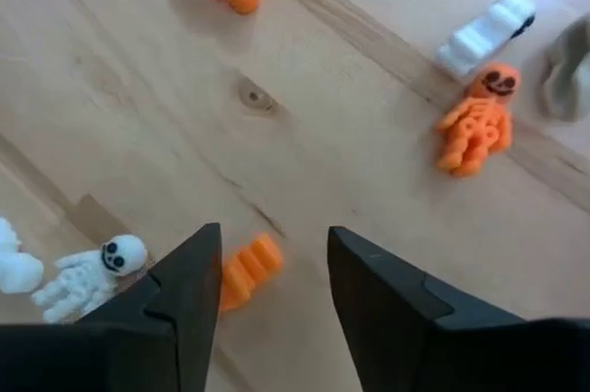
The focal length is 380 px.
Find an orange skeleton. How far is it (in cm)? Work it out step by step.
Position in the image: (477, 121)
Edges: (445, 172), (519, 75)
Apparent size = sqrt((519 - 445)^2 + (172 - 75)^2) = 122 px
Actual size ≈ 3.4 cm
Depth = focal length * actual size / apparent size = 380 * 3.4 / 122 = 10.6 cm
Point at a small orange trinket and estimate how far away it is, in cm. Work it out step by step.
Position in the image: (249, 270)
Edges: (229, 257), (258, 286)
Apparent size = sqrt((258 - 229)^2 + (286 - 257)^2) = 41 px
Actual size ≈ 1.2 cm
Depth = focal length * actual size / apparent size = 380 * 1.2 / 41 = 11.1 cm
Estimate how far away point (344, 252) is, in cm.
9.0
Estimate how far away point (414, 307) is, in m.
0.063
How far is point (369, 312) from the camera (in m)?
0.079
